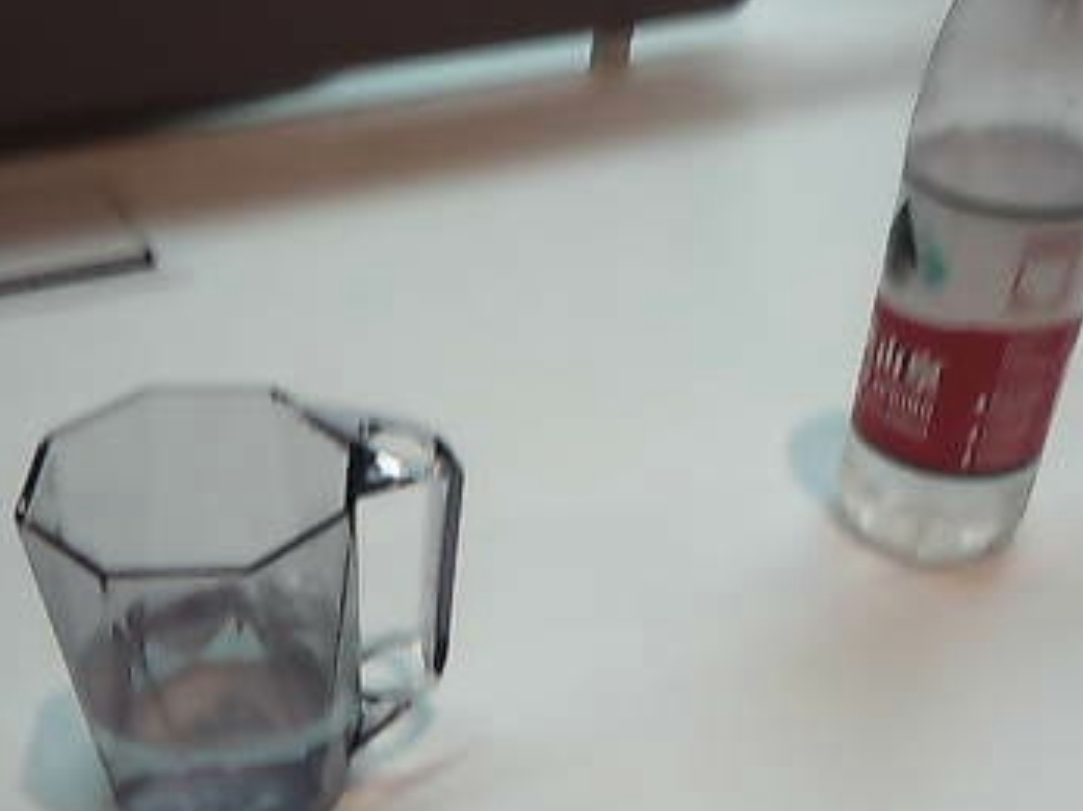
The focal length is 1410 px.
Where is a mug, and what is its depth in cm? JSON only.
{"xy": [185, 513], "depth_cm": 38.4}
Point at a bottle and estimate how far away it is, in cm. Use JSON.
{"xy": [1031, 107], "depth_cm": 39.8}
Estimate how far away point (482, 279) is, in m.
0.644
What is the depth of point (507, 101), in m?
0.819
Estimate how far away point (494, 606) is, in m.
0.465
